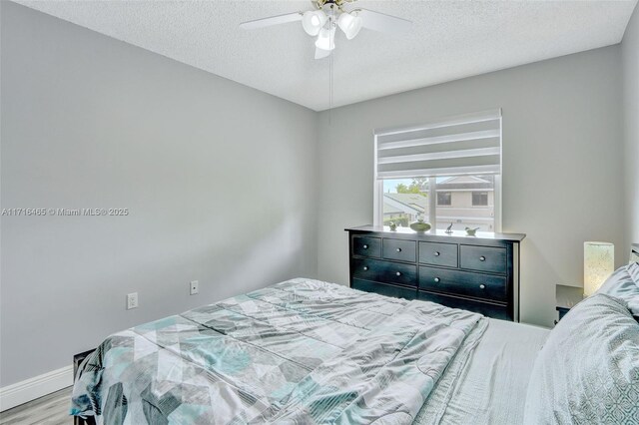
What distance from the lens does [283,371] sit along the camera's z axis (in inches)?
45.4

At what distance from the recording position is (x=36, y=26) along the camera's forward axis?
6.73 ft

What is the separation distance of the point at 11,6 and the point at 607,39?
165 inches

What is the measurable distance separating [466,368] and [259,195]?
9.13ft

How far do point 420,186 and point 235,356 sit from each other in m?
2.87

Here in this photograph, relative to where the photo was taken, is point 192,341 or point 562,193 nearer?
point 192,341

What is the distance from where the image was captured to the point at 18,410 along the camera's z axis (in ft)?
6.42

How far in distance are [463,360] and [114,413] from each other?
135cm

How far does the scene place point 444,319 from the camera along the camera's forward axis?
5.35 feet

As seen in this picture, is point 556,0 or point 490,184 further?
point 490,184

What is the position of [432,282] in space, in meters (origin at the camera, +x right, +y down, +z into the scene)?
(1.04, 0.65, 2.87)

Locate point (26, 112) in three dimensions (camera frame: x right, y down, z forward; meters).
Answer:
(-1.89, -0.65, 2.02)

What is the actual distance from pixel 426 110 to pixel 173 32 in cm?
251

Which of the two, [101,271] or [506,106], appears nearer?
[101,271]

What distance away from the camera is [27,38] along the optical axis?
202 centimetres

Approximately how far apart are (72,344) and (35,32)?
2.14 metres

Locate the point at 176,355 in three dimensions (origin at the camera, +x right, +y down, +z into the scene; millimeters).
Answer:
(-571, 571, 1244)

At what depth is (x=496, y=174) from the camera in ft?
9.99

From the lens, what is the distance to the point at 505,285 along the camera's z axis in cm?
251

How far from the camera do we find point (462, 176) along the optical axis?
3.25 m

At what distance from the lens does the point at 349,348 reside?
51.1 inches

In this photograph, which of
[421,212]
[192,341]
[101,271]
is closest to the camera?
[192,341]

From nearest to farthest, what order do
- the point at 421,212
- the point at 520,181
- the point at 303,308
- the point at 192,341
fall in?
the point at 192,341, the point at 303,308, the point at 520,181, the point at 421,212
